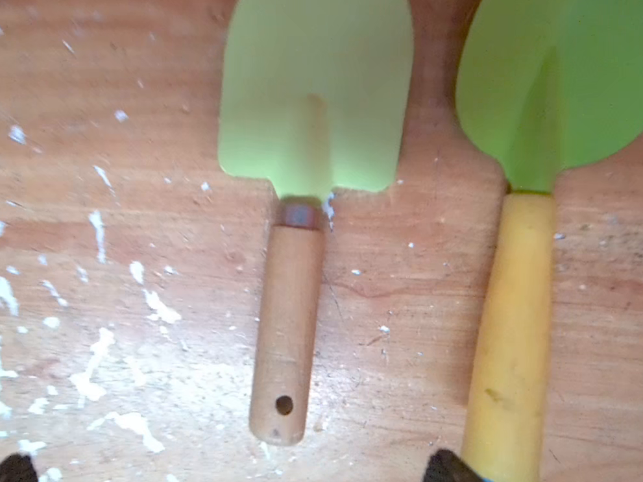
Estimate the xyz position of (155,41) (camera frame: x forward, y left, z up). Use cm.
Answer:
(17.1, 7.0, 7.9)

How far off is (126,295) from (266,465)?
0.102 metres

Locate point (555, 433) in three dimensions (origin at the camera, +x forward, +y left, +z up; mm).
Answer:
(218, -98, -78)

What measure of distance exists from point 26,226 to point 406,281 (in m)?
0.174

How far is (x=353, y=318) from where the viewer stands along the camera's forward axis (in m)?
0.202

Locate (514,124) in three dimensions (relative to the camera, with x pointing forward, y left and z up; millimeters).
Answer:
(188, -72, 43)

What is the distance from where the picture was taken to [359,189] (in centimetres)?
18.3

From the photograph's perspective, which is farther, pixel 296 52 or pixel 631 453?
pixel 631 453

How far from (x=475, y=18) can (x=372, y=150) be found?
5.6 centimetres

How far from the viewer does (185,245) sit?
189mm

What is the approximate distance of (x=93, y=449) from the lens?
205mm

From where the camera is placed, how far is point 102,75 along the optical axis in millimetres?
171

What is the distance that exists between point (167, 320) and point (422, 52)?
153 millimetres

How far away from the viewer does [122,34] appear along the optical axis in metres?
0.169

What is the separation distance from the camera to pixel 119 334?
0.194 meters

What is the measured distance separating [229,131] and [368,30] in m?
0.065

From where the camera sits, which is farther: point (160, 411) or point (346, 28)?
point (160, 411)

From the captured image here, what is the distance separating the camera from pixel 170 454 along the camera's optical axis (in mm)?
208

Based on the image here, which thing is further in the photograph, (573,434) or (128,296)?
(573,434)

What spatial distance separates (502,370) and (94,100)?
0.631ft

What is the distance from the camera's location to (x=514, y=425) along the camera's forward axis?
17.7 cm
